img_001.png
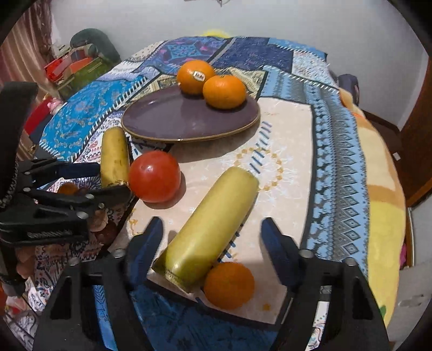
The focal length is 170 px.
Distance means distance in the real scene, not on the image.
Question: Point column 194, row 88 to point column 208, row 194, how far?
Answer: Close to 19.0 cm.

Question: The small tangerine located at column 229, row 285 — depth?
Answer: About 9.3 cm.

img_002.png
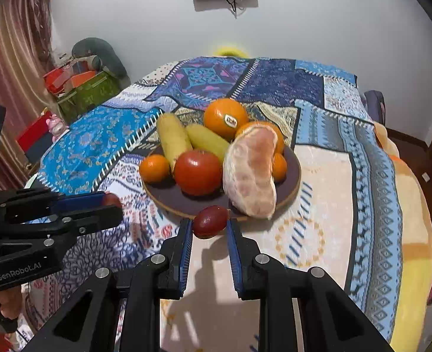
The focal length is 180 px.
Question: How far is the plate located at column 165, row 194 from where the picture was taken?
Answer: About 18.4 cm.

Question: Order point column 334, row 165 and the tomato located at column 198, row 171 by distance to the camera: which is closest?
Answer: I'd say the tomato located at column 198, row 171.

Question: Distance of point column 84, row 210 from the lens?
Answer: Roughly 9.9 cm.

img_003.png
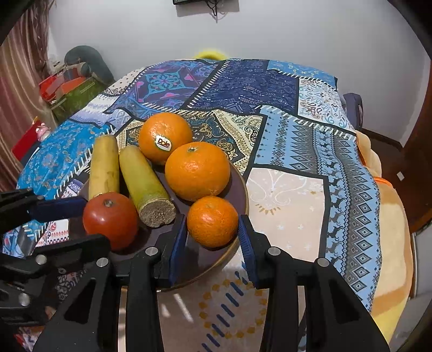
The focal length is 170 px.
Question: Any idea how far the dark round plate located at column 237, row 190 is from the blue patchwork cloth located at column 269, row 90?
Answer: Best guess: 24.4 cm.

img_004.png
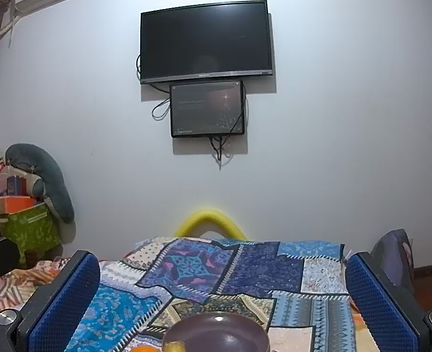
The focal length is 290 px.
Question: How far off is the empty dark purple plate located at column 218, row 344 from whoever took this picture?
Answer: It's roughly 48.8 cm from the lens.

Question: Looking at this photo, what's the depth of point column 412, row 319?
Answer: It's 6.7 cm away.

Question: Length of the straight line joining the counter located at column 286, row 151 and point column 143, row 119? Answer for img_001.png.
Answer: Best guess: 19.4 cm.

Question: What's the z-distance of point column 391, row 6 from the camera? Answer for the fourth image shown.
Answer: Somewhere near 135.6 cm.

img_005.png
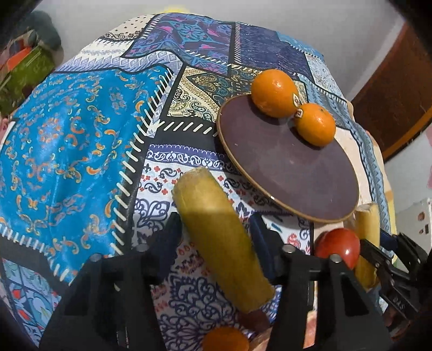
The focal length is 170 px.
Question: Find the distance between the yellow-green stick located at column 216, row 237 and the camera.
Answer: That's 9.5 cm.

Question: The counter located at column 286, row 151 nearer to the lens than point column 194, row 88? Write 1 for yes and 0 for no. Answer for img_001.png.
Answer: 1

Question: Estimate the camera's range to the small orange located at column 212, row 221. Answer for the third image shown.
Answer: 10.8 cm.

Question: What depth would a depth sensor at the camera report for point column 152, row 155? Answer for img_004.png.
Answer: Close to 165.3 cm.

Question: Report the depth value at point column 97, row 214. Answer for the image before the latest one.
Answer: Roughly 174.1 cm from the viewpoint.

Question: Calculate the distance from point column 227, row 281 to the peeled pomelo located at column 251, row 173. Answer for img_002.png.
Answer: My estimate is 9.6 cm.

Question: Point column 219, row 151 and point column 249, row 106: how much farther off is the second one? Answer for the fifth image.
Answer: Looks like 3.7 cm.

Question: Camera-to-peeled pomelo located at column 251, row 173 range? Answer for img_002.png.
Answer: The depth is 15.1 cm.

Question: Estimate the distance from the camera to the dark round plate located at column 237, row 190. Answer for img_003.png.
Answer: Looks like 15.9 cm.

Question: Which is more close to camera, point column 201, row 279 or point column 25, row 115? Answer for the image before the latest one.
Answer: Pretty sure it's point column 201, row 279.

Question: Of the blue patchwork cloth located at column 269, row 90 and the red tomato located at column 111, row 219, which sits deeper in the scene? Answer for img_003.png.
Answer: The blue patchwork cloth is the farther one.

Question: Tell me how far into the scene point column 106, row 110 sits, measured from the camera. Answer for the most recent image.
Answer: Roughly 14.4 cm from the viewpoint.

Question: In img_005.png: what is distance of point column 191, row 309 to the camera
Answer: Its depth is about 9.3 cm.

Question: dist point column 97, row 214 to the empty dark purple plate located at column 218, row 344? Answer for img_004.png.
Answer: My estimate is 146.3 cm.

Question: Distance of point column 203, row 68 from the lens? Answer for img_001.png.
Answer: 22.6 cm.

